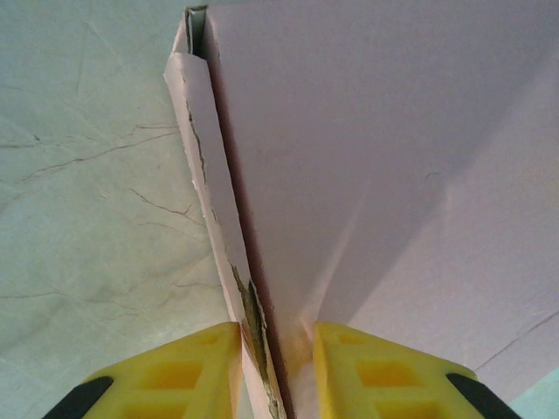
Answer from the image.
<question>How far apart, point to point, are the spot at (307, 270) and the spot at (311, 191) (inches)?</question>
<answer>0.8 in.</answer>
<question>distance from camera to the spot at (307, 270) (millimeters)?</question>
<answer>90 mm.</answer>
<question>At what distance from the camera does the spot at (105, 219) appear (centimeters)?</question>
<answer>9.2 cm.</answer>
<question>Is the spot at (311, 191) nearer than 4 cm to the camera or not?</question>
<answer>No.</answer>
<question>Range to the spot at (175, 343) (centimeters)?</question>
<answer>7.6 cm.</answer>
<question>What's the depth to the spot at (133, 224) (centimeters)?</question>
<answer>9.5 cm.</answer>
